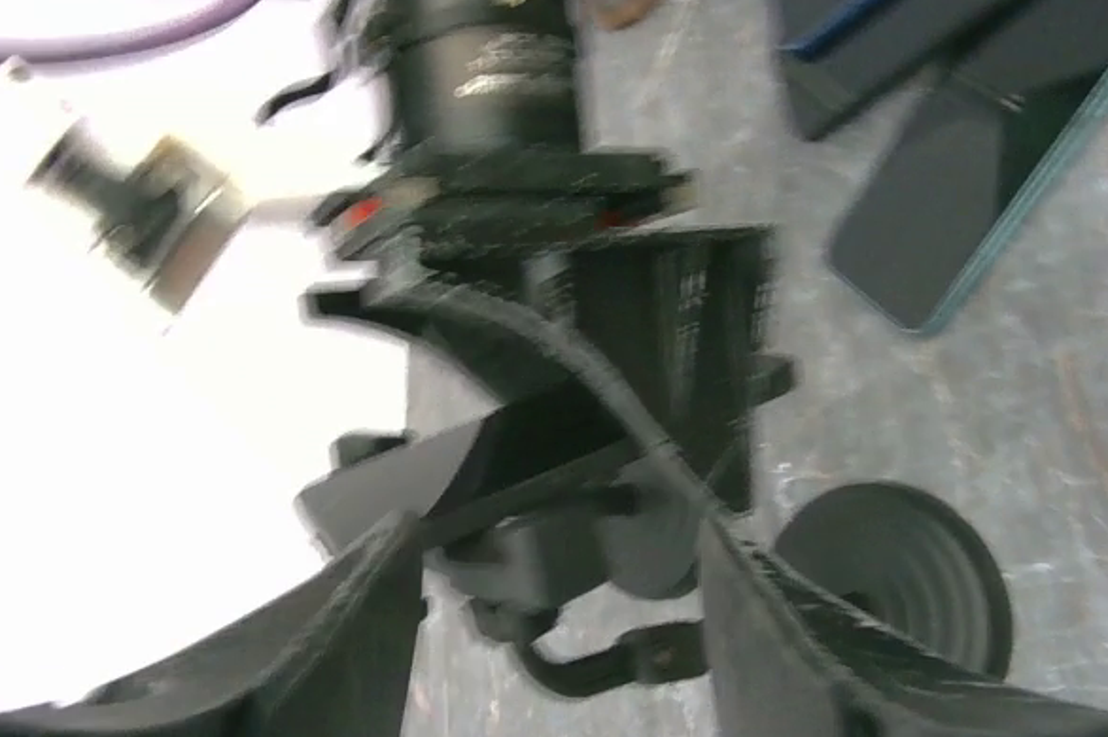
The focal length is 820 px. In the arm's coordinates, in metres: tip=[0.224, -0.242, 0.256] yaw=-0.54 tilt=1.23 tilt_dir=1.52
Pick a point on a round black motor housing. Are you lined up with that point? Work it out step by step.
Round black motor housing: at (483, 29)
Where the gripper would land if lowered straight down: (1104, 517)
Offset right in the image ≈ -0.047 m
Offset up in the image ≈ 0.125 m
Image right, in the arm's axes = (cos(yaw), sin(yaw)) = (cos(-0.54), sin(-0.54)) = (0.858, -0.514)
Image up, in the arm's axes = (-sin(yaw), cos(yaw)) = (0.514, 0.858)
Move = offset right × image right + offset up × image up = -0.047 × (0.858, -0.514) + 0.125 × (0.514, 0.858) = (0.024, 0.131) m
Goal = tip + move = (0.224, -0.242) + (0.024, 0.131) = (0.248, -0.111) m
Distance to move = √(0.024² + 0.131²) = 0.133 m
Lined up (within 0.02 m)? 0.133 ≥ 0.02, so no
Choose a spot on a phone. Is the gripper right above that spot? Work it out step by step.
Phone: at (995, 133)
Where the gripper would land if lowered straight down: (1104, 517)
Offset right in the image ≈ -0.025 m
Offset up in the image ≈ 0.153 m
Image right, in the arm's axes = (cos(yaw), sin(yaw)) = (cos(-0.54), sin(-0.54)) = (0.858, -0.514)
Image up, in the arm's axes = (-sin(yaw), cos(yaw)) = (0.514, 0.858)
Move = offset right × image right + offset up × image up = -0.025 × (0.858, -0.514) + 0.153 × (0.514, 0.858) = (0.057, 0.144) m
Goal = tip + move = (0.224, -0.242) + (0.057, 0.144) = (0.281, -0.098) m
Distance to move = √(0.057² + 0.144²) = 0.155 m
Lined up (within 0.02 m)? 0.155 ≥ 0.02, so no
